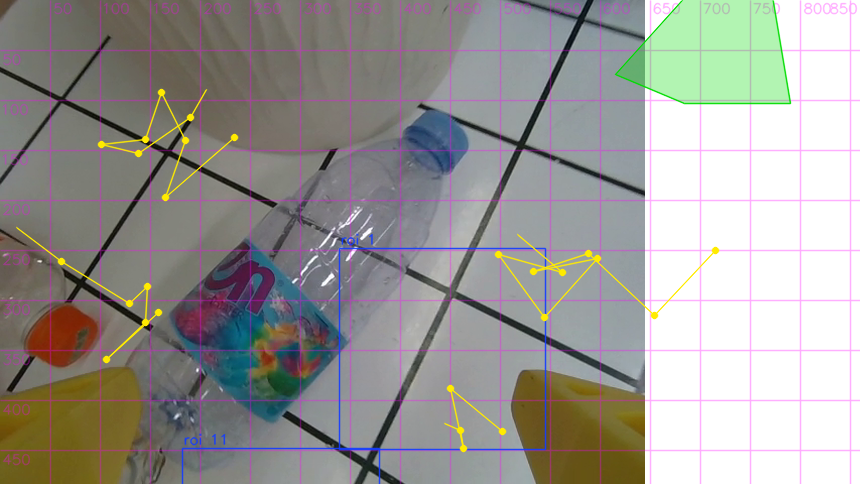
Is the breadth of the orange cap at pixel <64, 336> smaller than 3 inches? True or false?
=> true
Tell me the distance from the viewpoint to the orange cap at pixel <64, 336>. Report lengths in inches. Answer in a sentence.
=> From the lens, the orange cap at pixel <64, 336> is about 8.2 inches away.
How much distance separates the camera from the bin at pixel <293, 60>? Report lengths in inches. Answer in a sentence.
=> The bin at pixel <293, 60> sits 6.3 inches from the camera.
